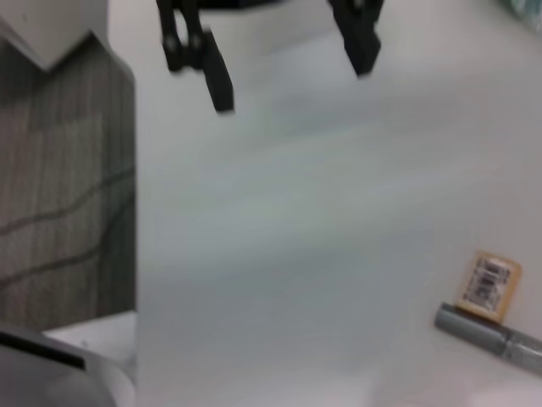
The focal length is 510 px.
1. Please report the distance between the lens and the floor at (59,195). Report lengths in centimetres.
~110 cm.
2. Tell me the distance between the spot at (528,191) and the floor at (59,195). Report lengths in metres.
~1.02 m.
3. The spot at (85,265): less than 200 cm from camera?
Yes.
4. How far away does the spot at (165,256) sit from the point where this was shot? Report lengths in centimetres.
~33 cm.
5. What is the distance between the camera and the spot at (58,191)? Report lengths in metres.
~1.11 m.
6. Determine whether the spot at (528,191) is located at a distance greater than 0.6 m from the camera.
No.
